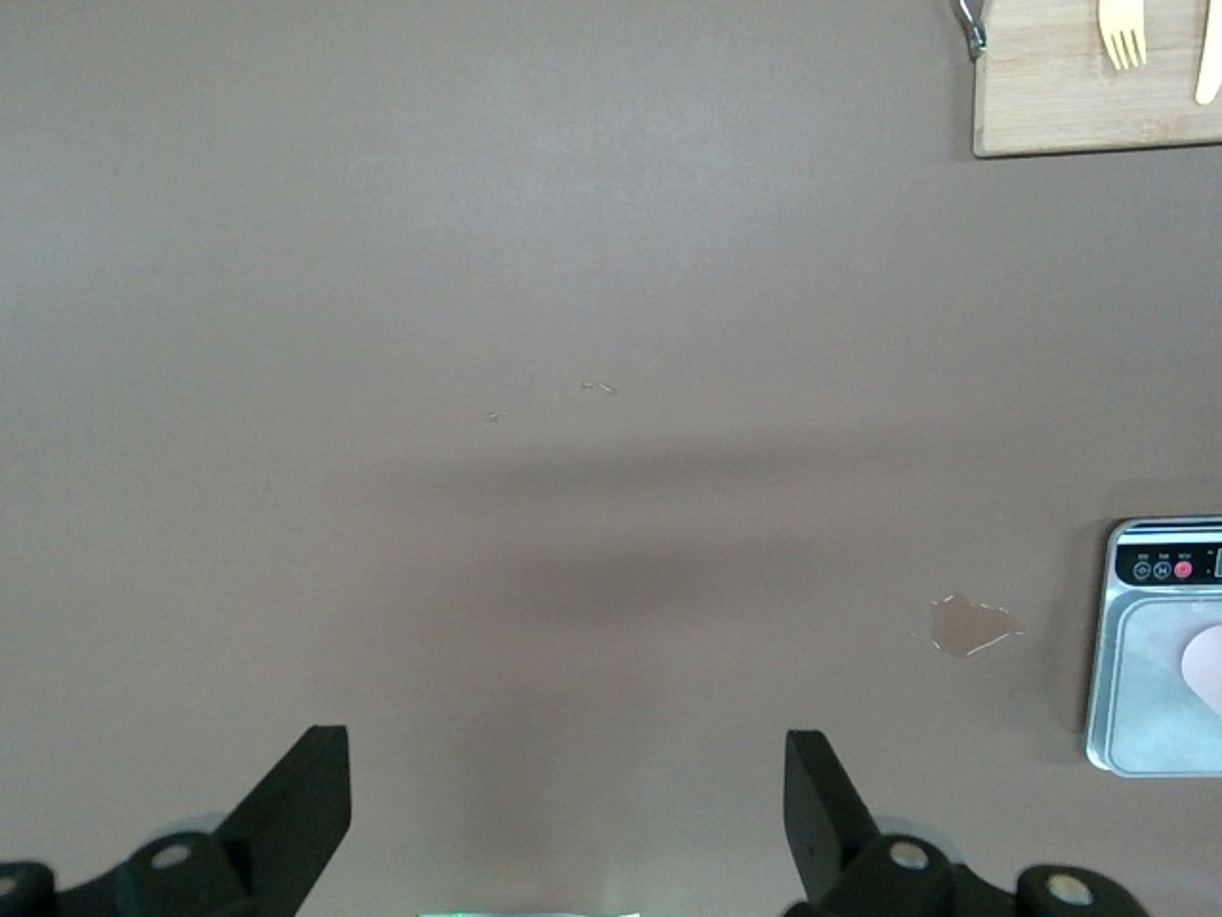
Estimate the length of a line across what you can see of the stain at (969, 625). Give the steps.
Physical size ≈ 6.9 cm
Edge pixels: (932, 625), (1022, 625)
Size in the image = 1022 - 932 = 90 px
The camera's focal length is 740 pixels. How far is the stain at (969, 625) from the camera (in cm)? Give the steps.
Distance = focal length · physical size / size in the image = 740 · 6.9 / 90 = 56.7 cm
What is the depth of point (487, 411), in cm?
54.0
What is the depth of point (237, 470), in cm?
55.5
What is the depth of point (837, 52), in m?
0.477
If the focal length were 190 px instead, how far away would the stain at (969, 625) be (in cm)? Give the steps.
Distance = focal length · physical size / size in the image = 190 · 6.9 / 90 = 14.6 cm
